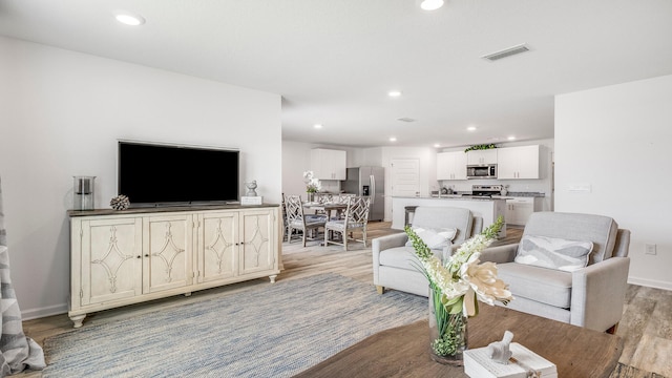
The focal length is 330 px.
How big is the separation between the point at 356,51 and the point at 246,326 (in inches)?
103

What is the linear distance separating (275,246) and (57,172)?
2226 millimetres

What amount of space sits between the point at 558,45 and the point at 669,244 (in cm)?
280

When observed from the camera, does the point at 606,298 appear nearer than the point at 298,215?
Yes

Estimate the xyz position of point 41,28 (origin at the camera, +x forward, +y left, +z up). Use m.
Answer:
(2.65, 2.37, 1.29)

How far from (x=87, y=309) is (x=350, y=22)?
10.4ft

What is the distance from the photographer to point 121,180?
3250 mm

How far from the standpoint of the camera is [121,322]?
282 centimetres

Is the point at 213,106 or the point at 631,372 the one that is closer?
the point at 631,372

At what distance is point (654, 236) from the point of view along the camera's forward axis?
3863 mm

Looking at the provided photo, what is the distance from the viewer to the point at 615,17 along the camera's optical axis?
2396mm

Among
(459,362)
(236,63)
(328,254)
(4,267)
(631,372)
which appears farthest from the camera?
(328,254)

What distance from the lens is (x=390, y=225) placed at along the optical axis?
9383mm

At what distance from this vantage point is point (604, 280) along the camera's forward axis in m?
2.32

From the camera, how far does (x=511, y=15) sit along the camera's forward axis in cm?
238

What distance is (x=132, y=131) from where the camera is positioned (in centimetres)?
340

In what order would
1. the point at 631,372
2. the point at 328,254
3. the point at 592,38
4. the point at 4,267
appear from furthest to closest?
the point at 328,254 > the point at 592,38 > the point at 4,267 > the point at 631,372

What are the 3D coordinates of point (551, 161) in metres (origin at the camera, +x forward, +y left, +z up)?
(8.63, -5.66, 0.73)

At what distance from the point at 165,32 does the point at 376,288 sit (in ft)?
10.4

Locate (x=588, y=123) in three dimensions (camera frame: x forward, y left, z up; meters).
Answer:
(4.24, -3.25, 0.84)

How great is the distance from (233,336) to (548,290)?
237cm

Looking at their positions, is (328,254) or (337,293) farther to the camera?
(328,254)

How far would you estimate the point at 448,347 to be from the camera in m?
1.24
